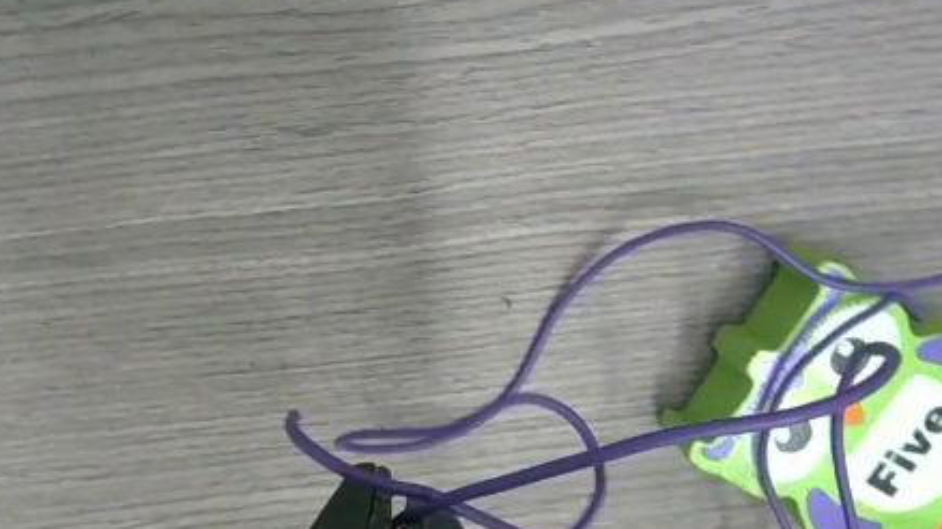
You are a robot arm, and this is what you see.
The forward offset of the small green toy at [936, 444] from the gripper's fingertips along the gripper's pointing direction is 3.1 cm.
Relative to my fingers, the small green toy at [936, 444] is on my right.
